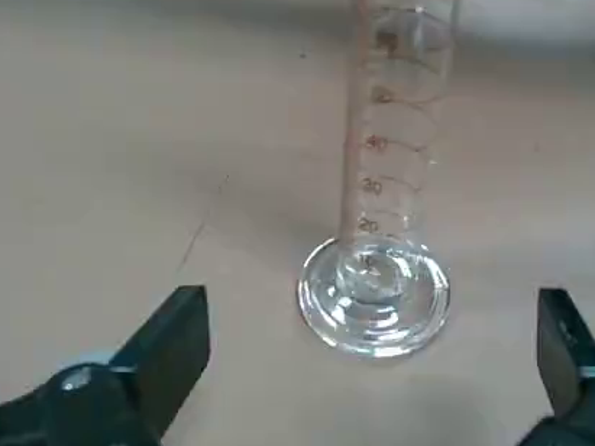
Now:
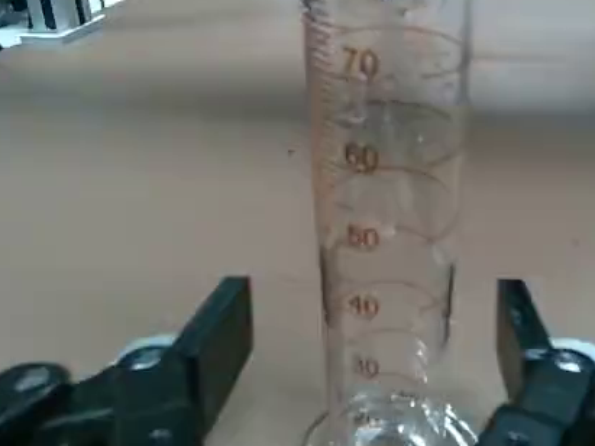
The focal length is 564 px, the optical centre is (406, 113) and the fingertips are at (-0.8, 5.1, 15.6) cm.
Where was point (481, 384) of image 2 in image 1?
[445, 249]
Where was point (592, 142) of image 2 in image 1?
[569, 71]
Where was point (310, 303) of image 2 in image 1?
[320, 170]
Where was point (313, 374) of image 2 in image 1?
[325, 218]
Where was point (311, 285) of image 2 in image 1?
[330, 159]
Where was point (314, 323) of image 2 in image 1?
[332, 185]
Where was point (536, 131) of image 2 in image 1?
[520, 55]
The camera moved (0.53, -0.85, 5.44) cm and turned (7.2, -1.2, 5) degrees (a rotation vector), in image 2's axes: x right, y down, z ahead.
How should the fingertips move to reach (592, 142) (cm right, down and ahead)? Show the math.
Same point in image 1: (569, 71)
Lens distortion: small, but there's too little parallax to triangulate reliably
Estimated depth ~ 36.2 cm
Right of the camera = (x - centre x) * depth / focal length = (592 - 406) * 36.2 / 564 = 11.9 cm
Down from the camera = (y - centre y) * depth / focal length = (142 - 113) * 36.2 / 564 = 1.9 cm
From the fingertips = (right, down, depth) - fingertips = (11.9, 1.9, 36.2) - (-0.8, 5.1, 15.6) = (12.7, -3.2, 20.6) cm
If I closed now, would that point be between the fingertips? no
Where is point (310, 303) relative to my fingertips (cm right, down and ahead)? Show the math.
Same point in image 1: (320, 170)
Lens distortion: small
Without the rotation = (320, 170) rotated by (-7.2, 1.2, -5) degrees = (339, 250)
Shift in y = 250 - 303 = -53 px
Pixels from centre = 250 - 113 = 137 px
Depth = (focal length * move down - pixels from centre * move ahead) / shift = (564 * (-0.85) - 137 * 5.44) / (-53) = (-479.4 - 745.28) / (-53) = -1224.68 / (-53) = 23.1 cm
Right of the camera = (x - centre x) * depth / focal length = (310 - 406) * 23.1 / 564 = -3.9 cm
Down from the camera = (y - centre y) * depth / focal length = (303 - 113) * 23.1 / 564 = 7.8 cm
From the fingertips = (right, down, depth) - fingertips = (-3.9, 7.8, 23.1) - (-0.8, 5.1, 15.6) = (-3.1, 2.7, 7.5) cm
If I closed now, would that point be between the fingertips? no
